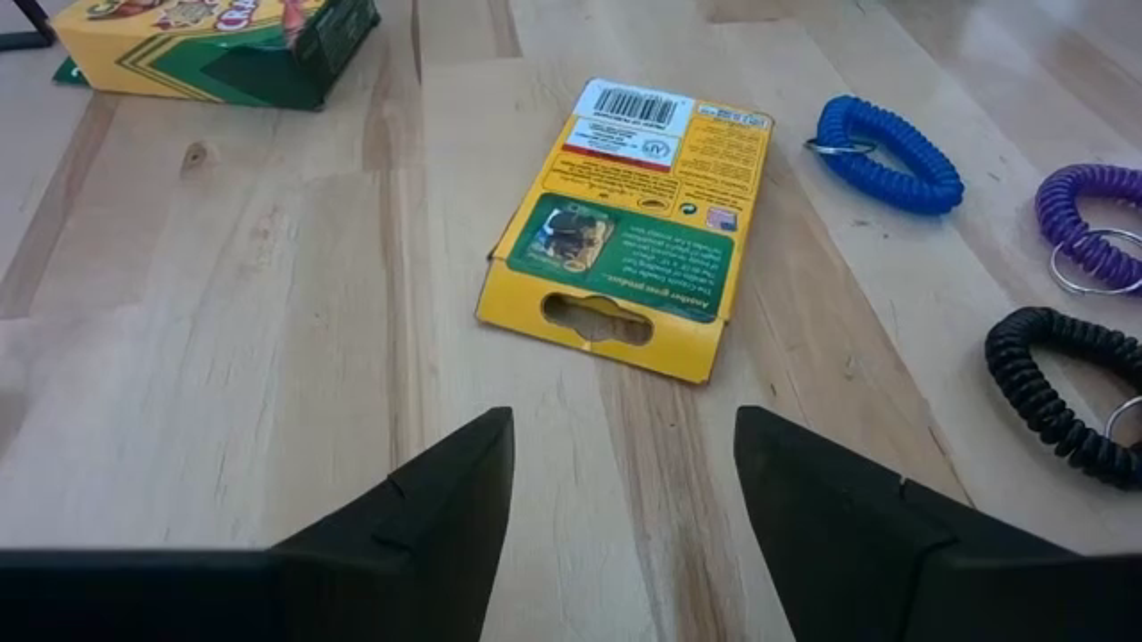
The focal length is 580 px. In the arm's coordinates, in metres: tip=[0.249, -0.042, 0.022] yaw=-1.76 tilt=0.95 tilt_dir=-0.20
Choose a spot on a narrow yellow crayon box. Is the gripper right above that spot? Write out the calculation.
Narrow yellow crayon box: at (620, 246)
Where the gripper would land: (617, 490)
Gap right in the picture ≈ 0.004 m
Gap up in the picture ≈ 0.071 m
Picture right, in the arm's axes = (cos(yaw), sin(yaw)) = (cos(-1.76), sin(-1.76)) = (-0.188, -0.982)
Picture up, in the arm's axes = (-sin(yaw), cos(yaw)) = (0.982, -0.188)
Move = gap right × picture right + gap up × picture up = 0.004 × (-0.188, -0.982) + 0.071 × (0.982, -0.188) = (0.069, -0.017) m
Target = tip + move = (0.249, -0.042) + (0.069, -0.017) = (0.318, -0.059) m
Distance to move = √(0.069² + (-0.017)²) = 0.071 m
Lined up (within 0.02 m)? 0.071 ≥ 0.02, so no
